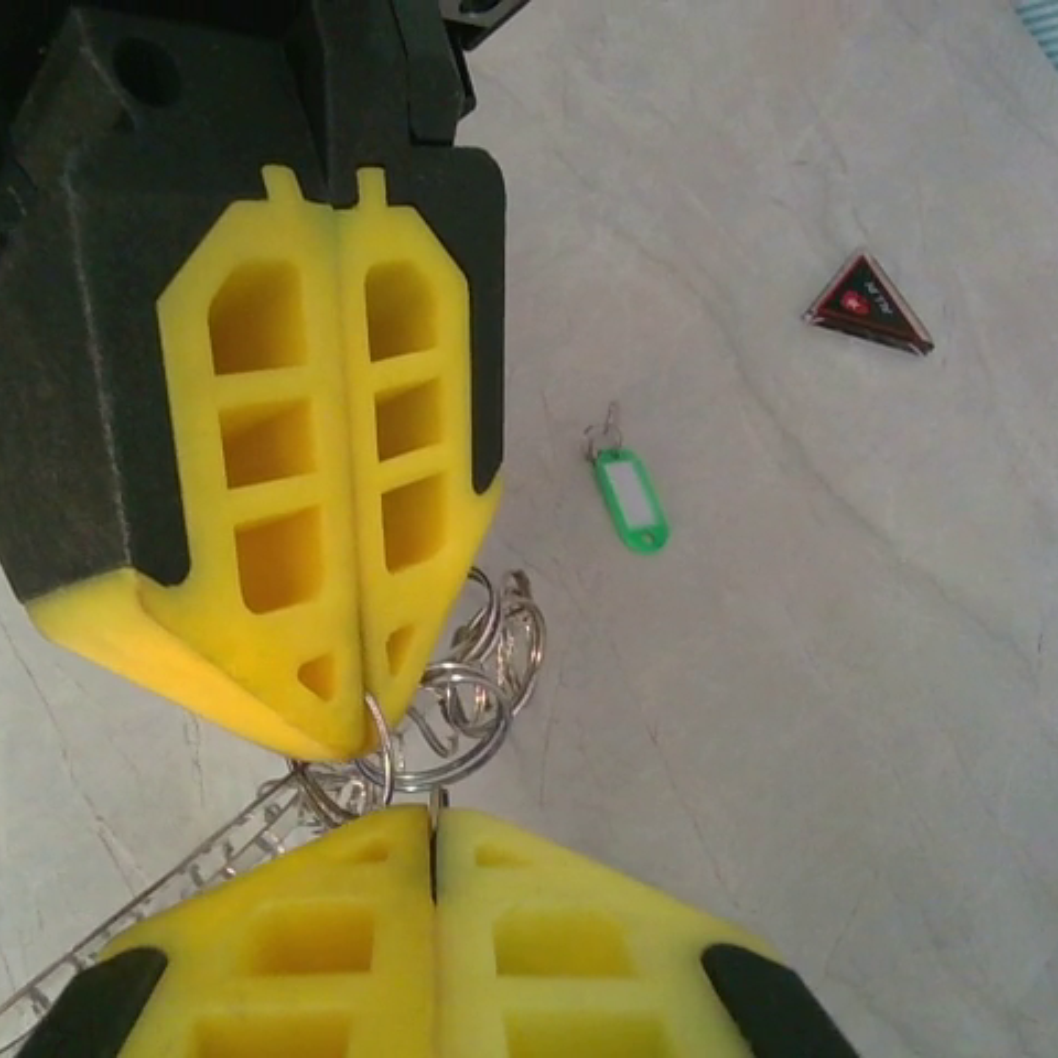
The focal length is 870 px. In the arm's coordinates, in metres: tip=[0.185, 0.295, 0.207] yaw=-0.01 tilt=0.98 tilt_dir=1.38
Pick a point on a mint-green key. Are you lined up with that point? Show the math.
Mint-green key: at (631, 494)
Spot straight below the gripper: (272, 953)
Offset right in the picture ≈ 0.134 m
Offset up in the picture ≈ 0.171 m
Picture right, in the arm's axes = (cos(yaw), sin(yaw)) = (cos(-0.01), sin(-0.01)) = (1.000, -0.010)
Picture up, in the arm's axes = (-sin(yaw), cos(yaw)) = (0.010, 1.000)
Move = offset right × picture right + offset up × picture up = 0.134 × (1.000, -0.010) + 0.171 × (0.010, 1.000) = (0.136, 0.170) m
New position = tip + move = (0.185, 0.295) + (0.136, 0.170) = (0.321, 0.465) m
Distance to move = √(0.136² + 0.170²) = 0.218 m
Lined up (within 0.02 m)? 0.218 ≥ 0.02, so no
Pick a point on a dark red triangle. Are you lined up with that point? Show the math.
Dark red triangle: at (867, 303)
Spot straight below the gripper: (272, 953)
Offset right in the picture ≈ 0.276 m
Offset up in the picture ≈ 0.297 m
Picture right, in the arm's axes = (cos(yaw), sin(yaw)) = (cos(-0.01), sin(-0.01)) = (1.000, -0.010)
Picture up, in the arm's axes = (-sin(yaw), cos(yaw)) = (0.010, 1.000)
Move = offset right × picture right + offset up × picture up = 0.276 × (1.000, -0.010) + 0.297 × (0.010, 1.000) = (0.279, 0.294) m
New position = tip + move = (0.185, 0.295) + (0.279, 0.294) = (0.464, 0.589) m
Distance to move = √(0.279² + 0.294²) = 0.405 m
Lined up (within 0.02 m)? 0.405 ≥ 0.02, so no
